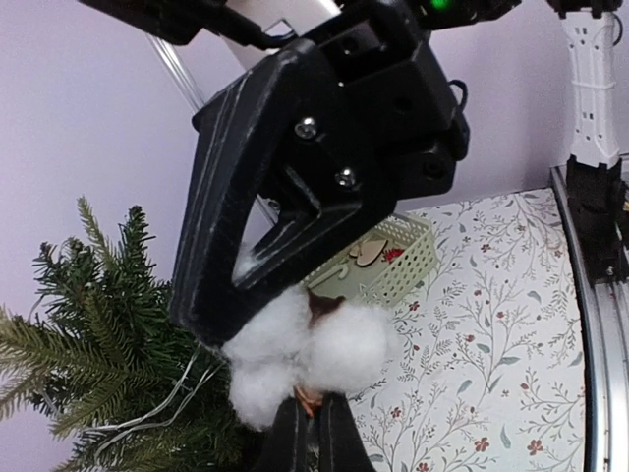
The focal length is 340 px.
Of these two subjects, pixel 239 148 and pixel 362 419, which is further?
pixel 362 419

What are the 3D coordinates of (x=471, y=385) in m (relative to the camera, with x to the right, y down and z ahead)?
(0.201, 0.195, 0.359)

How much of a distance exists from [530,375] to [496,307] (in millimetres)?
121

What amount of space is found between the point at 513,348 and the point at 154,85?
879 millimetres

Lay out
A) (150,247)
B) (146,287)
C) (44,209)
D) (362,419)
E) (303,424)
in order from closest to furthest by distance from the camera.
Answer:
(303,424), (146,287), (362,419), (44,209), (150,247)

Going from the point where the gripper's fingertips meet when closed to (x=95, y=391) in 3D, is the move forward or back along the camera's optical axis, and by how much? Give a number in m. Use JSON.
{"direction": "forward", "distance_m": 0.058}

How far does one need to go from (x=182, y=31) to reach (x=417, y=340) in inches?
18.60

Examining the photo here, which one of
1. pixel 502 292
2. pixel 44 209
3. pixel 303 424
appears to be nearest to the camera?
pixel 303 424

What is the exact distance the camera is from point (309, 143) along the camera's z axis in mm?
96

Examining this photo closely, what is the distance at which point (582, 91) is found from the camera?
28.3cm

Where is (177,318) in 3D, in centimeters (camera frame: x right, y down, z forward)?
(-3.4, 2.2, 7.9)

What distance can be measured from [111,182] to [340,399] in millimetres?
679

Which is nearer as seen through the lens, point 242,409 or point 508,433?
point 242,409

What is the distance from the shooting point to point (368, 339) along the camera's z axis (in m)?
0.082

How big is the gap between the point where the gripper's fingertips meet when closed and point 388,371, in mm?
392

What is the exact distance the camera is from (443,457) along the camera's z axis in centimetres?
30.5

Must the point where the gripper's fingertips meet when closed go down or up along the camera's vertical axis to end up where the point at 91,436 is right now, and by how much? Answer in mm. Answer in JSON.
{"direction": "down", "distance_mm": 97}

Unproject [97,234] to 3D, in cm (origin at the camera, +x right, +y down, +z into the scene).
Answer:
(-16.3, 0.2, 22.0)

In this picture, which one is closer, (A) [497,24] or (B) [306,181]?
(B) [306,181]

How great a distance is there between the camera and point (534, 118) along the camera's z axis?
0.522 meters

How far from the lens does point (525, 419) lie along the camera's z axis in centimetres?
28.8

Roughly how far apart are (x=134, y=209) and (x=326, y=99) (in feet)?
0.519

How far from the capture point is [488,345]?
0.389m

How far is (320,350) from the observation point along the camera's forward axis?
81mm

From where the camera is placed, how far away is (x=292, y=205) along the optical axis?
114mm

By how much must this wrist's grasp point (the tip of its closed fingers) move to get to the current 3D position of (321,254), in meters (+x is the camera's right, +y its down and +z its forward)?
(0.003, -0.045, 0.006)

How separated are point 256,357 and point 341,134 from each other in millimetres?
68
